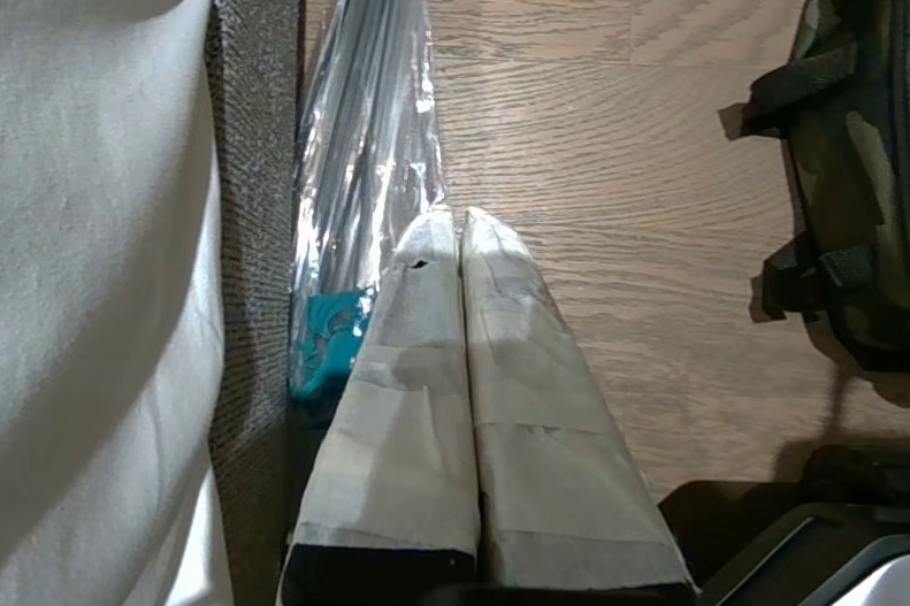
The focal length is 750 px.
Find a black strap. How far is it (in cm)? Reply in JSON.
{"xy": [805, 76], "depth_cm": 51.9}
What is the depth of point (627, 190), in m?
0.597
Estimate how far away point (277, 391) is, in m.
0.420
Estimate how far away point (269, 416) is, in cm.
39.5
